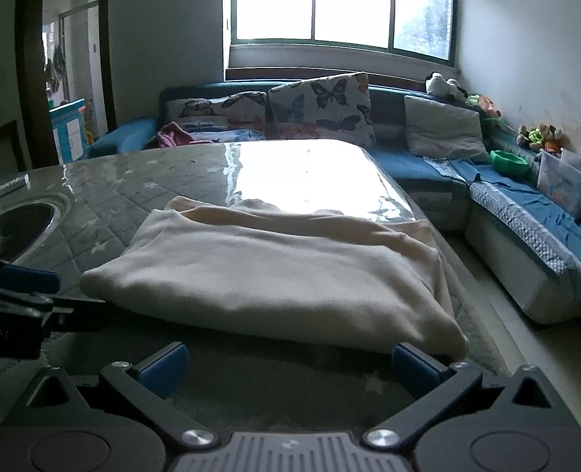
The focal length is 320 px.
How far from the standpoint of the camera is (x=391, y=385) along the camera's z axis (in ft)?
0.520

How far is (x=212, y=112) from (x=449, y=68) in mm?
2125

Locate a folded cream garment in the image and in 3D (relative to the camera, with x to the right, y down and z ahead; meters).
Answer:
(273, 268), at (-0.012, 0.022, 0.218)

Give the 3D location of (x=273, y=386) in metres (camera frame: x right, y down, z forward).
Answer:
(-0.010, 0.083, 0.159)

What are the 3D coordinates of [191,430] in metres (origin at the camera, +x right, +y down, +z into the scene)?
(-0.021, 0.040, 0.054)

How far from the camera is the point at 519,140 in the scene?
152.6cm

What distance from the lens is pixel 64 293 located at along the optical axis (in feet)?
0.706

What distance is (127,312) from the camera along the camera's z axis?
7.95 inches

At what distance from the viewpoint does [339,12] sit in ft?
6.921

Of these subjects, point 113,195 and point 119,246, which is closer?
point 119,246

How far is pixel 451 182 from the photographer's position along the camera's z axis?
1.369 meters

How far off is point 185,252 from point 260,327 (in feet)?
0.314

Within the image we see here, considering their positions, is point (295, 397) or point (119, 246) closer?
point (295, 397)

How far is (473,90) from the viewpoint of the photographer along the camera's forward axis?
83.42 inches

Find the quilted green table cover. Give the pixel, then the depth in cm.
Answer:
(128,196), 38.4 cm

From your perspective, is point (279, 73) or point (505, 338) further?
point (279, 73)

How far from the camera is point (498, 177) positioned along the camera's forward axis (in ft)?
4.655

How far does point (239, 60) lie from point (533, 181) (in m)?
2.211

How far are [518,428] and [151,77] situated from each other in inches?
83.93
